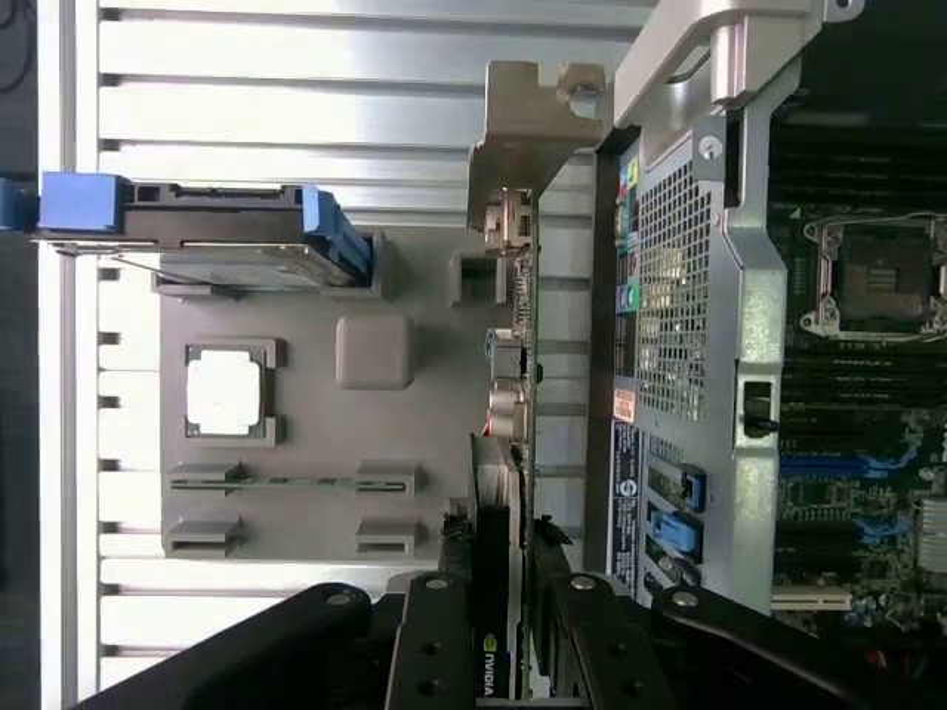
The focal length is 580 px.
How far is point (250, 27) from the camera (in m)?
0.359
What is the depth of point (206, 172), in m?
0.362
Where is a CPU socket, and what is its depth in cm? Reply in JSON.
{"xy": [882, 266], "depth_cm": 35.4}
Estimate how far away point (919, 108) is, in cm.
33.0
